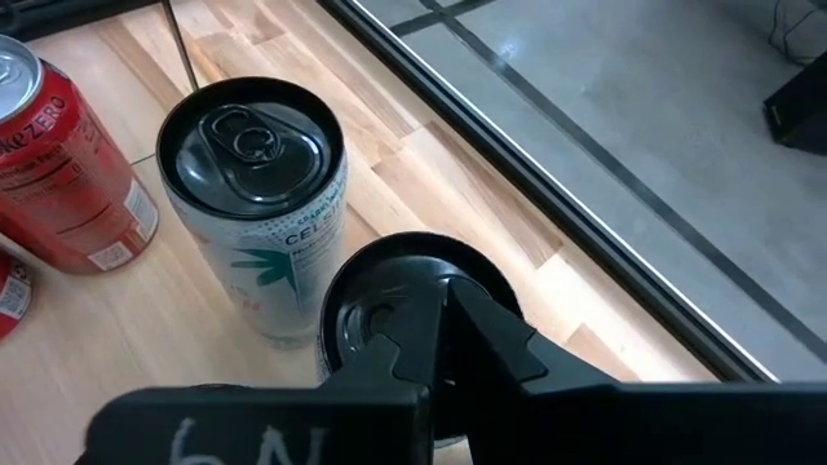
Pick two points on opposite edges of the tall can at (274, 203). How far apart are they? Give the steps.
Physical span ≈ 5.4 cm
Endpoints: (201, 249), (346, 160)
Apparent span = √((346 - 201)² + (249 - 160)²) = 170 px
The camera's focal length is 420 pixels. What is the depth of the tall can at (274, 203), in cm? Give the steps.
Depth = focal length · physical span / apparent span = 420 · 5.4 / 170 = 13.3 cm
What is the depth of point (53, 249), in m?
0.211
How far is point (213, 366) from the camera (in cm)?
23.7
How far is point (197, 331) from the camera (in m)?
0.244
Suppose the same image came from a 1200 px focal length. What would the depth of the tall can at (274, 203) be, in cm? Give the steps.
Depth = focal length · physical span / apparent span = 1200 · 5.4 / 170 = 38.1 cm
